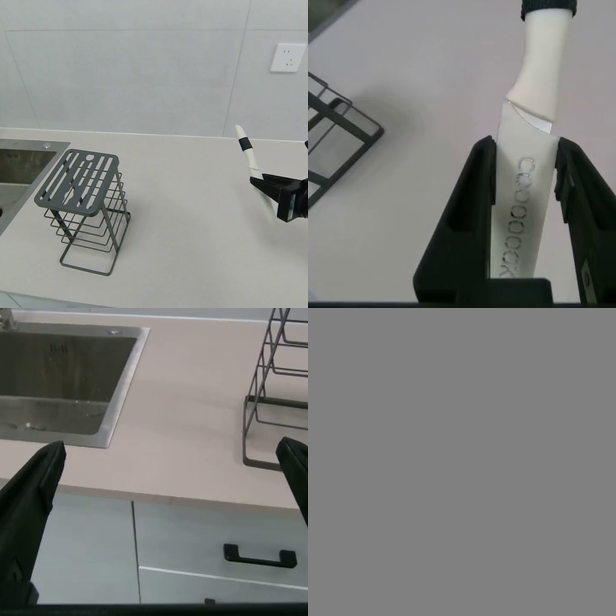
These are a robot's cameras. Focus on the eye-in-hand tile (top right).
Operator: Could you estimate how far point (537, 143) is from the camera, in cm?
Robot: Estimated at 11.6 cm.
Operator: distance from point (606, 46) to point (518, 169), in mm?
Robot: Around 376 mm, point to point.
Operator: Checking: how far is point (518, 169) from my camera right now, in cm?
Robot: Its depth is about 12.0 cm.
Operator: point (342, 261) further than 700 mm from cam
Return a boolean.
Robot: false
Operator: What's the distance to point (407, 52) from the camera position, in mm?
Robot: It's about 499 mm away.
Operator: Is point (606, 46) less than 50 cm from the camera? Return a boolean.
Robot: true
